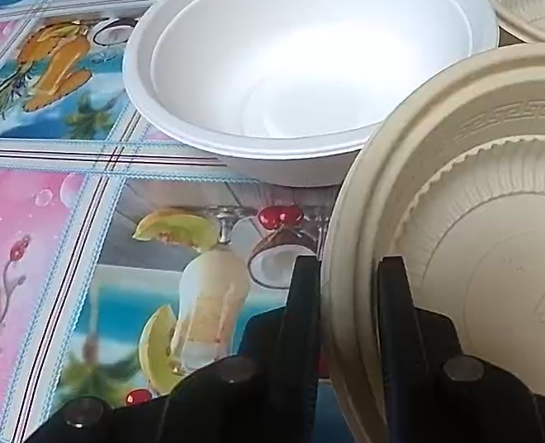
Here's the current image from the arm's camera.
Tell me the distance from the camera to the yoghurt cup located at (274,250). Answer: I can't see the yoghurt cup here.
